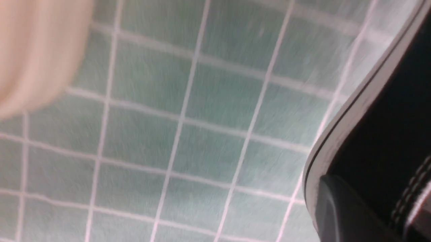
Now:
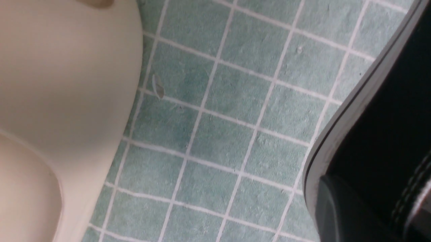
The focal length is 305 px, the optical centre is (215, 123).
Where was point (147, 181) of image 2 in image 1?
out of view
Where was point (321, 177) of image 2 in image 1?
on the gripper
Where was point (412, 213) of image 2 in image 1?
on the gripper
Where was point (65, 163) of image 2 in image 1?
out of view
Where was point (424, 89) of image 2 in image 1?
on the gripper
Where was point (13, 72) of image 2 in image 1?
out of view
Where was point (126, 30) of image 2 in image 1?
out of view
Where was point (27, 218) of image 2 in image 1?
out of view
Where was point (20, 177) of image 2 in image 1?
out of view
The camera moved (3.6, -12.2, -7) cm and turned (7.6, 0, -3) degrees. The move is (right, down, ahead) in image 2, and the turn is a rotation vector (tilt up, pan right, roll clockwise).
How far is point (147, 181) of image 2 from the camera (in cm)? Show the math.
In image 1: out of view, so can't triangulate
Estimated depth ≈ 25.4 cm
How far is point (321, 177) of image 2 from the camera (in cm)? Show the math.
In image 1: it moves with the camera, so can't triangulate
Estimated depth ≈ 10.8 cm
